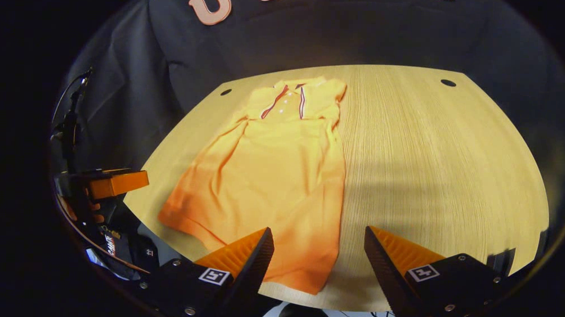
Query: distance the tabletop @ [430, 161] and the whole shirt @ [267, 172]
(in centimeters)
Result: ~25.2 cm.
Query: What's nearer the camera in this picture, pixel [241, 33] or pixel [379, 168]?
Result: Pixel [379, 168].
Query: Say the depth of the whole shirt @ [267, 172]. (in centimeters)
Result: ~28.0 cm.
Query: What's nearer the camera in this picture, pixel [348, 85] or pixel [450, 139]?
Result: Pixel [450, 139].
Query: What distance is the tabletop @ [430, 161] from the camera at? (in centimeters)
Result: ~20.3 cm.
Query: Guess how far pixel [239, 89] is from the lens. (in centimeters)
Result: ~65.8 cm.
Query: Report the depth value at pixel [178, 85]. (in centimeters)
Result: ~82.4 cm.
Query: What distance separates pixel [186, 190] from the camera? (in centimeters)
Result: ~30.5 cm.
